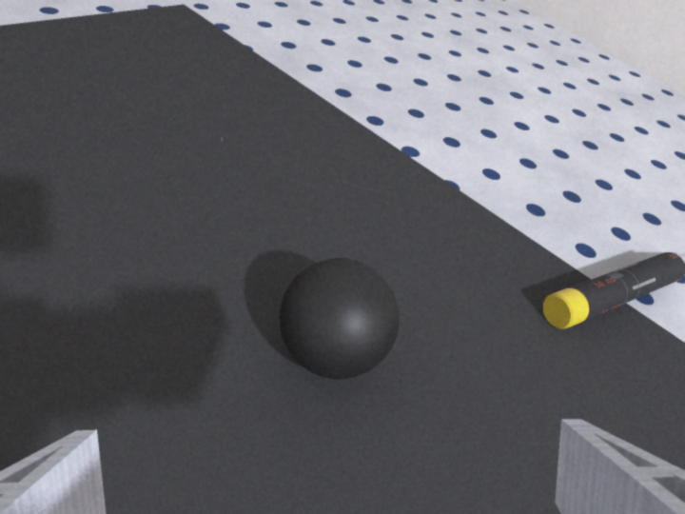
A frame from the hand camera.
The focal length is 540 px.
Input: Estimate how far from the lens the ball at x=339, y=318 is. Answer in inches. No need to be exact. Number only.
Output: 8
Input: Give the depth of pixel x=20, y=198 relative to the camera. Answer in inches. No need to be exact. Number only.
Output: 11
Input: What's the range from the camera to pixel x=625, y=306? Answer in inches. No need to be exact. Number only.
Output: 12
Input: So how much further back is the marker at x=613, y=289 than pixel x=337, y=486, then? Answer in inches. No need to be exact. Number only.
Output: 3
